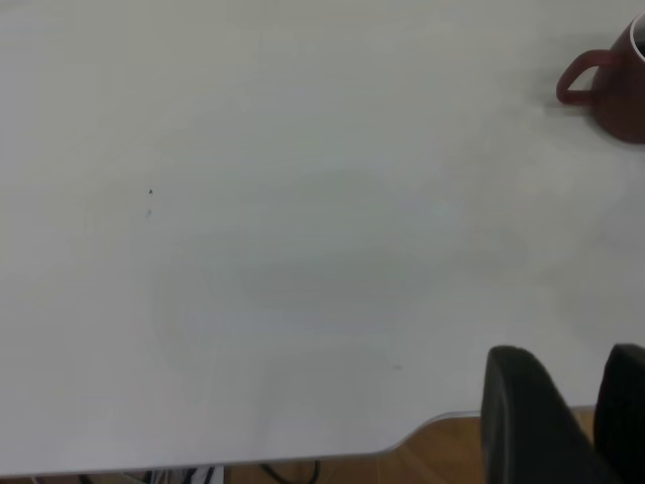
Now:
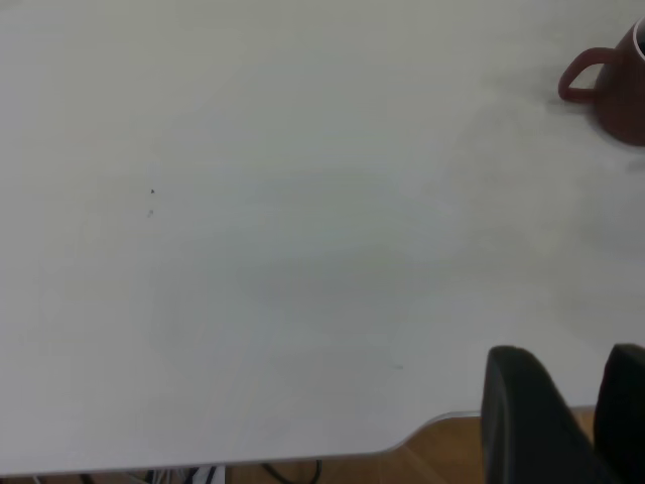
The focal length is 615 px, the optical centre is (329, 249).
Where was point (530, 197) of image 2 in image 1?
[528, 198]
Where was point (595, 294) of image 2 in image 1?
[592, 295]
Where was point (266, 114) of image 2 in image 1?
[265, 115]
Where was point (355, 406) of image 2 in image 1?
[353, 407]
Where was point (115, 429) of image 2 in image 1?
[113, 429]
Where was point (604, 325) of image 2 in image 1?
[602, 326]
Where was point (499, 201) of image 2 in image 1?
[497, 202]
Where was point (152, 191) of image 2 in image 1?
[150, 191]
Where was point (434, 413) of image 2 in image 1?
[432, 414]
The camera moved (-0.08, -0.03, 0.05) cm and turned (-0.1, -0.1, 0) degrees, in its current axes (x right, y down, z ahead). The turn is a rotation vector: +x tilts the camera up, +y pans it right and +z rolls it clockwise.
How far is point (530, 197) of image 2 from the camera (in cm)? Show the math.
Same point in image 1: (528, 198)
Lens distortion: small
With the camera's turn undone = (528, 198) rotated by (0.1, 0.1, 0) degrees = (529, 197)
Parallax in x = 529 - 530 = -1 px, too small to triangulate
Depth ~ 54.3 cm
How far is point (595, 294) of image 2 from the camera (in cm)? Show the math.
Same point in image 1: (592, 295)
Lens distortion: small
With the camera's turn undone = (592, 295) rotated by (0.1, 0.1, 0) degrees = (593, 294)
Parallax in x = 593 - 595 = -2 px, too small to triangulate
Depth ~ 50.0 cm
